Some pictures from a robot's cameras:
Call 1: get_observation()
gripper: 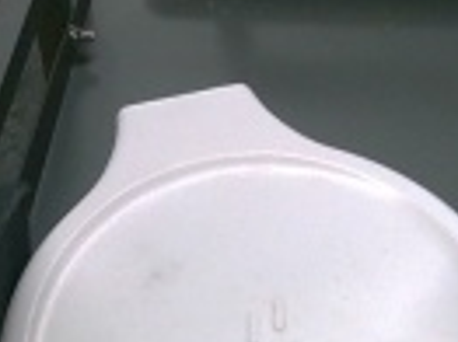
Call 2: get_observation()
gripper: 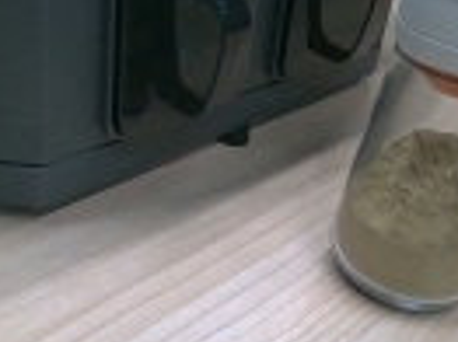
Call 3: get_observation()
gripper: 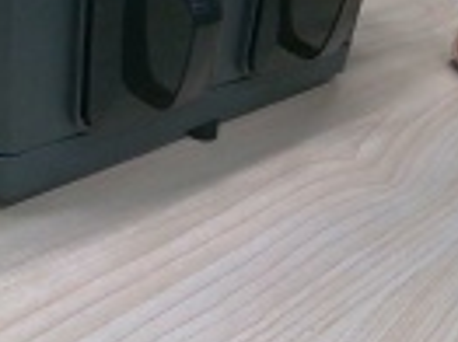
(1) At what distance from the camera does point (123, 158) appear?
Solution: 41.5cm
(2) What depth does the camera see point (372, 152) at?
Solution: 47.4cm
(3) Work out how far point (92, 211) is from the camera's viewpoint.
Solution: 37.3cm
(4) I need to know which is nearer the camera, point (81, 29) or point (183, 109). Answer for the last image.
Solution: point (81, 29)
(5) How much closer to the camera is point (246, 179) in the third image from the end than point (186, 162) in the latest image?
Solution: 33.0cm
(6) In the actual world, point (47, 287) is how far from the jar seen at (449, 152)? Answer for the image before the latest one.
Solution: 17.5cm
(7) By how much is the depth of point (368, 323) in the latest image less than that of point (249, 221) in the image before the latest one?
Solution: 5.7cm
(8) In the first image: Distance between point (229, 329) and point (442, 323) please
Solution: 2.4cm
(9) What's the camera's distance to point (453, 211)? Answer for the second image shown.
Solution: 31.2cm
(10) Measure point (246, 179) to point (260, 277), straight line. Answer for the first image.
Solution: 1.5cm
